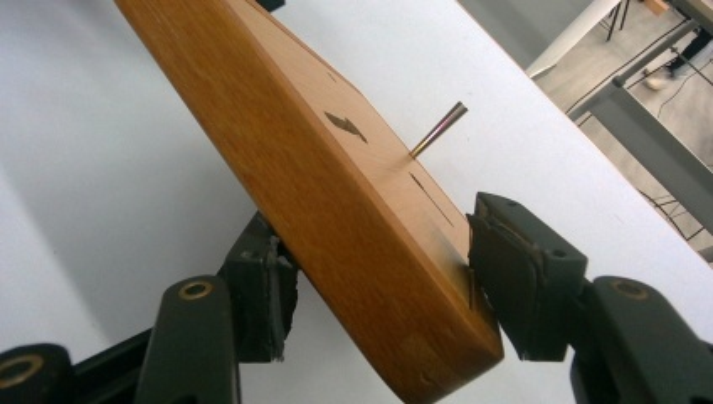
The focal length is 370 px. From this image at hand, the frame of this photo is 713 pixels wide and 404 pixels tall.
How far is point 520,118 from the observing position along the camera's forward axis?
35.8 centimetres

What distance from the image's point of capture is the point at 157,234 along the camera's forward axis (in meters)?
0.161

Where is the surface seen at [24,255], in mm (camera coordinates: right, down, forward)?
(-125, 20, 136)

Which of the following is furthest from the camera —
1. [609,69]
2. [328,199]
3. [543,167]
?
[609,69]

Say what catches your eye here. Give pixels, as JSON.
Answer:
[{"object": "peg", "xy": [438, 128]}]

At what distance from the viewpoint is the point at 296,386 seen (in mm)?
154

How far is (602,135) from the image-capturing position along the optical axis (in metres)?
1.981

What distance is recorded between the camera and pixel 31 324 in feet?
0.419

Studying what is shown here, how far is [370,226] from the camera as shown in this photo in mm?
69

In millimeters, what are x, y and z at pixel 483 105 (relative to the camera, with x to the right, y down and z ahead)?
(119, -90, 340)

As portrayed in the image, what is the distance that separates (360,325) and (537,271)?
3.6cm

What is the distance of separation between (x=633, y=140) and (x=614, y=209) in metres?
1.412

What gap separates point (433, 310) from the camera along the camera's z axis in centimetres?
6.7

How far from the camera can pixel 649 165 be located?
1440mm

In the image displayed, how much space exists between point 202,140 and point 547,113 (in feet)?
1.161

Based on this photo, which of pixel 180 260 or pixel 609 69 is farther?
pixel 609 69

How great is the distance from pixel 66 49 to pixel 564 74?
105.46 inches

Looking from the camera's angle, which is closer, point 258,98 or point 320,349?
point 258,98
